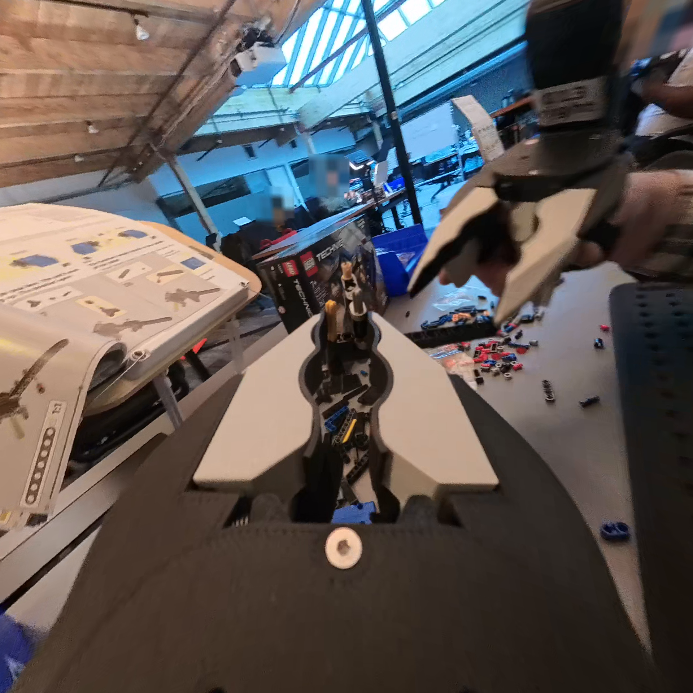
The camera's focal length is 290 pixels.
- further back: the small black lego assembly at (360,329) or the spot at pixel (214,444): small black lego assembly at (360,329)
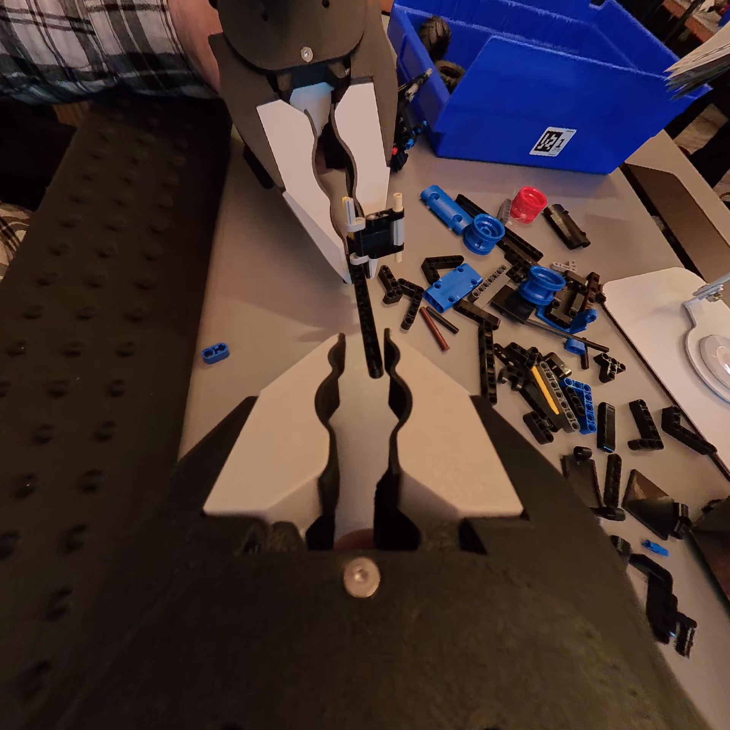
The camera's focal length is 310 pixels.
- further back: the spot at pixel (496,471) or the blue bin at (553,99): blue bin at (553,99)
